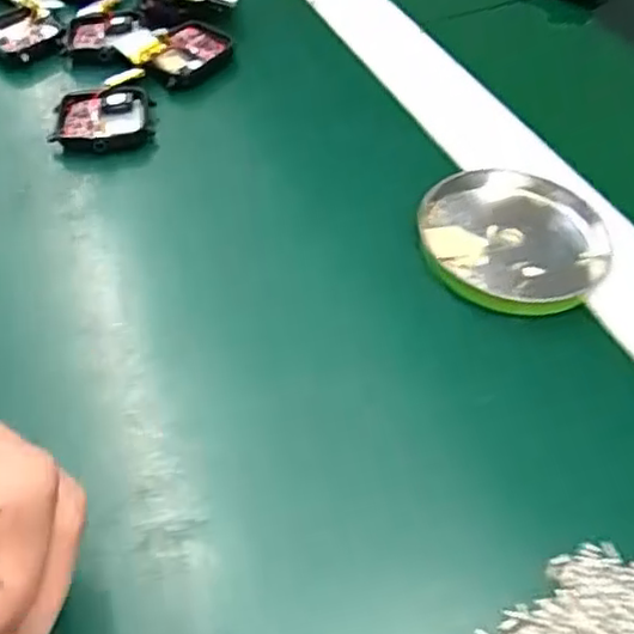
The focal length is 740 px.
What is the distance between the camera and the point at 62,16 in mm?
379

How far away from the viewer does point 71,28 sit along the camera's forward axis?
14.66 inches

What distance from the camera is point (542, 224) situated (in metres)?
0.309

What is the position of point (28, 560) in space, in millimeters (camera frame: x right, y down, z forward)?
(-59, 49, 154)

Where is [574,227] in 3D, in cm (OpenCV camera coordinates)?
(9.7, -3.7, 30.8)

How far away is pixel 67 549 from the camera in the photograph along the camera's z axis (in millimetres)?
172

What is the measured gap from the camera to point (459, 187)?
0.317m

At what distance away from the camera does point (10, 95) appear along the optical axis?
0.353 metres

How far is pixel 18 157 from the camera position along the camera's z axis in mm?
320

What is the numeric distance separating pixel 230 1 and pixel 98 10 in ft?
0.246

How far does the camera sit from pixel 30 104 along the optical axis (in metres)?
0.344

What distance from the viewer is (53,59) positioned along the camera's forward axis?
362 mm

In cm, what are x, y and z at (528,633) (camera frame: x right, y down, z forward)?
(5.1, 7.8, 22.2)

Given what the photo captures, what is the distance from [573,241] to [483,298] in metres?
0.048

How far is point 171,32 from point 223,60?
3.4 centimetres
